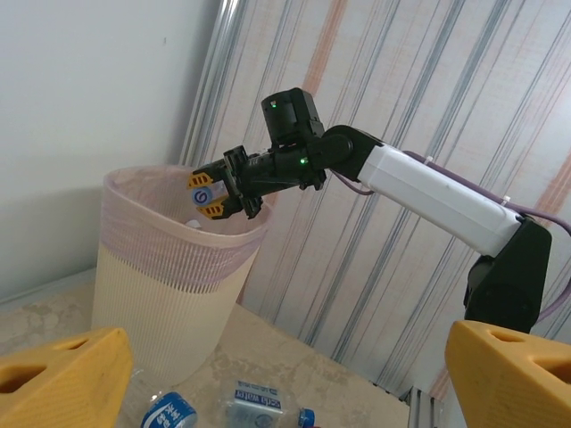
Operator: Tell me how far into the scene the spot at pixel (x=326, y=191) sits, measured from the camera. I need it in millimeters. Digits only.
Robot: 801
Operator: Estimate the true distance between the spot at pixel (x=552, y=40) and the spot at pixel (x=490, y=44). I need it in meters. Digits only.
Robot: 0.095
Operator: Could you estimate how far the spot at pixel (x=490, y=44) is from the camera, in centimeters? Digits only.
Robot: 63.9
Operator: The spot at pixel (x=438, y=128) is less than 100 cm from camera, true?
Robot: Yes
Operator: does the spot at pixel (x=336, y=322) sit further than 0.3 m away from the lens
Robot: Yes
